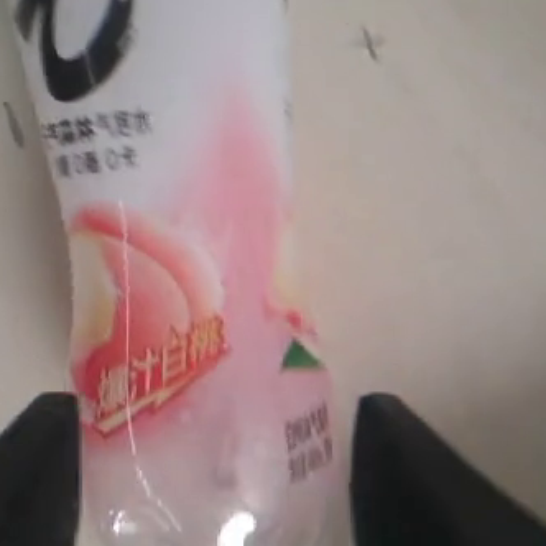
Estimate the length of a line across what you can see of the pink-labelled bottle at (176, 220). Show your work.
Actual size ≈ 5.2 cm
Edge pixels: (67, 234), (287, 206)
Apparent size = √((287 − 67)² + (234 − 206)²) = 222 px
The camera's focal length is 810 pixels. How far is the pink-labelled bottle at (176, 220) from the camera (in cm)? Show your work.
Depth = focal length × actual size / apparent size = 810 × 5.2 / 222 = 19.0 cm
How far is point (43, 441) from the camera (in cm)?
9.9
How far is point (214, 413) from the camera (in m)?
0.18
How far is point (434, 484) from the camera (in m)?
0.09
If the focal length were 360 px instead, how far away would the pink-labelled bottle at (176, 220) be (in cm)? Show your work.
Depth = focal length × actual size / apparent size = 360 × 5.2 / 222 = 8.4 cm
